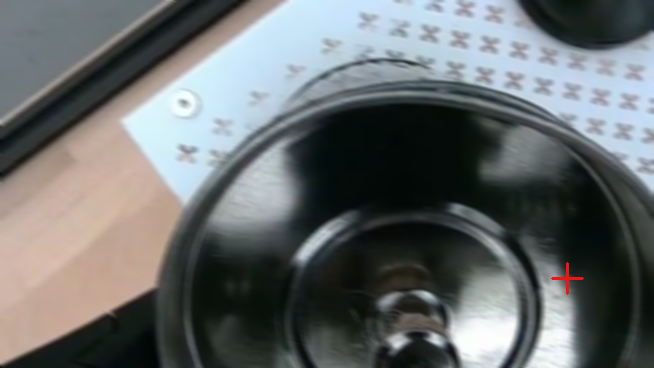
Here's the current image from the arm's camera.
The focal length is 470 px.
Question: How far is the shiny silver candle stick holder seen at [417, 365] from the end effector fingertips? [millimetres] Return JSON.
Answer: {"answer_mm": 47}

